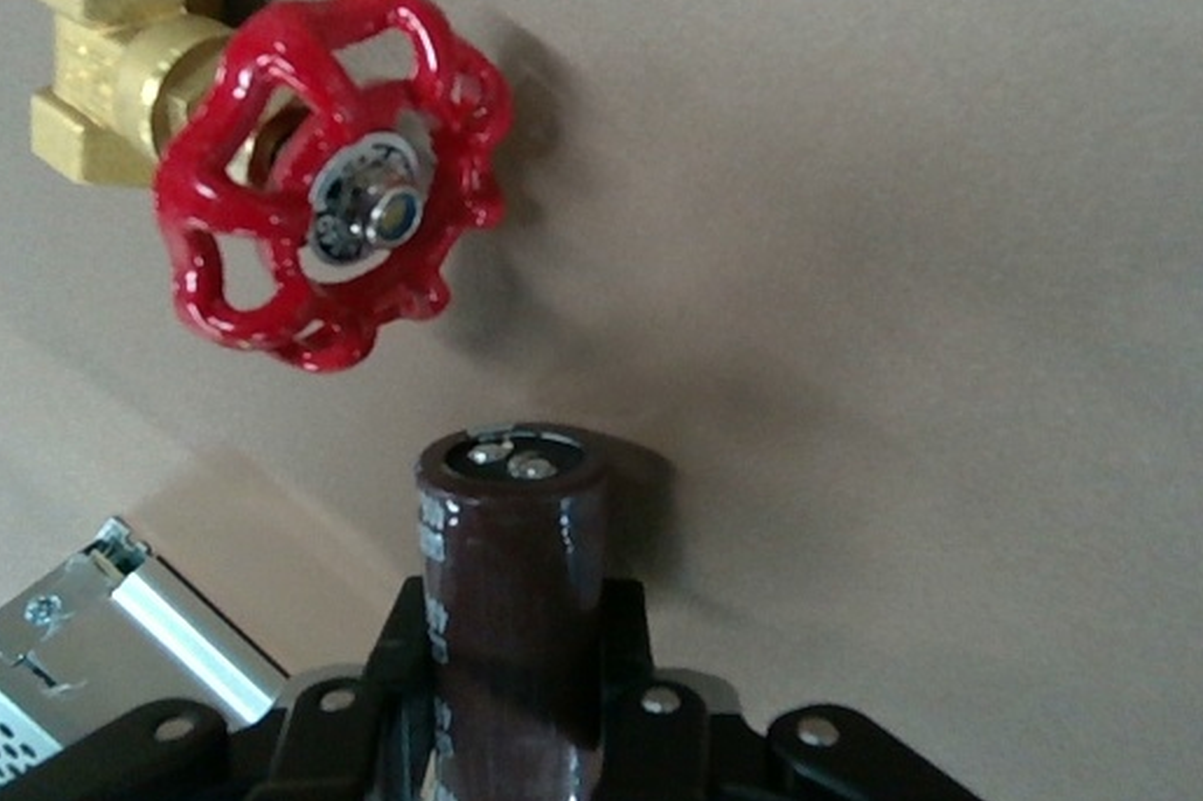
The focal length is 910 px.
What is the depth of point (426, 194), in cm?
11.7
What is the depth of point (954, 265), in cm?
11.9
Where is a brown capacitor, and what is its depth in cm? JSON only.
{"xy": [510, 496], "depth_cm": 12.5}
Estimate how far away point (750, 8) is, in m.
0.116
